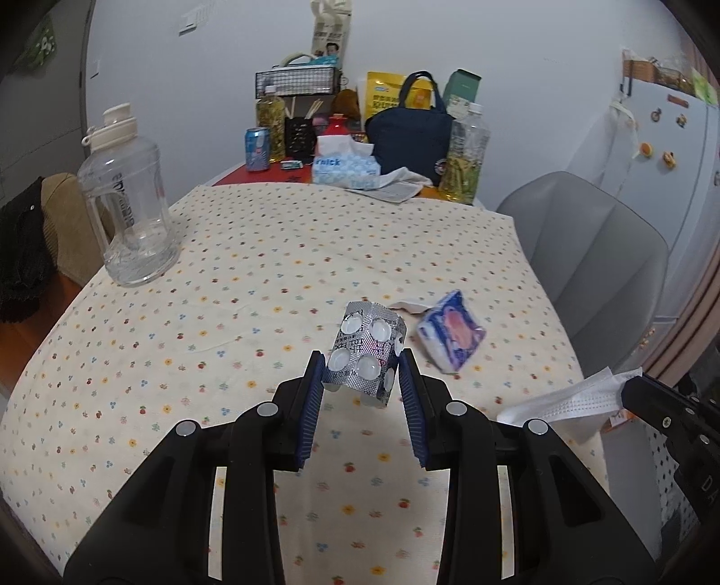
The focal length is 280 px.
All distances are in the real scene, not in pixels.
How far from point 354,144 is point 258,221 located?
0.864ft

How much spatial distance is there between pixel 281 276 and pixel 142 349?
7.16 inches

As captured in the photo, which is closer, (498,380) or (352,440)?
(352,440)

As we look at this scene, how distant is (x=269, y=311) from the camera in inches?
10.65

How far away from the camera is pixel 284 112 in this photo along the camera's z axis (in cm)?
64.8

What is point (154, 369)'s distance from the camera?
0.196 meters

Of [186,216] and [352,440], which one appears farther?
[186,216]

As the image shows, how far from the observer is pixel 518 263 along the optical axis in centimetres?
39.8

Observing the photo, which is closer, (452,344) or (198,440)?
(198,440)

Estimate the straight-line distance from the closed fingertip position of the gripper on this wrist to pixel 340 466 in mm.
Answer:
96

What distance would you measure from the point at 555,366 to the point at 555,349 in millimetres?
29

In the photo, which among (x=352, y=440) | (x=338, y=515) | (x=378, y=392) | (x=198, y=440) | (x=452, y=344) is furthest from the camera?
(x=452, y=344)

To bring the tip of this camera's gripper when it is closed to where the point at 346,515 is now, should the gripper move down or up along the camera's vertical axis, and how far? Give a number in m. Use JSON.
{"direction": "down", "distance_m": 0.113}

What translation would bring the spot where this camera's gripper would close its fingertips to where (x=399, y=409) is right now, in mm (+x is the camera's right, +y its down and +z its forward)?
(32, 61, 72)

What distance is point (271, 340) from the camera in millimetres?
243

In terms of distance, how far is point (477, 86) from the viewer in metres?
0.655

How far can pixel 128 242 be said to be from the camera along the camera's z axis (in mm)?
250

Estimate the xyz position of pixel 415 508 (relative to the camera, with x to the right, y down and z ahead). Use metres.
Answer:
(0.037, 0.149, 0.141)

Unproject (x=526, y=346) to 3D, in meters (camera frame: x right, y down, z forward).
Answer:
(0.184, 0.065, 0.261)

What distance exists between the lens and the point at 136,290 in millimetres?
269

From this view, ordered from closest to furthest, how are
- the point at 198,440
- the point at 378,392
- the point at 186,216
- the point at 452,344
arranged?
1. the point at 198,440
2. the point at 378,392
3. the point at 452,344
4. the point at 186,216

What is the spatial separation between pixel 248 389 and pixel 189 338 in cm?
8.8

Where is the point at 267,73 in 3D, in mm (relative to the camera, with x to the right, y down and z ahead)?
(-284, -660, 625)

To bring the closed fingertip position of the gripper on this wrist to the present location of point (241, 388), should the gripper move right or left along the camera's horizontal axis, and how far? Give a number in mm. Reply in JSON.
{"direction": "left", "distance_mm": 96}

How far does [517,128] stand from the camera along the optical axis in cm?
77.5

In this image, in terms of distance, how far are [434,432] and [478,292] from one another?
289 millimetres

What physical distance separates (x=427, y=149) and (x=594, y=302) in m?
0.521
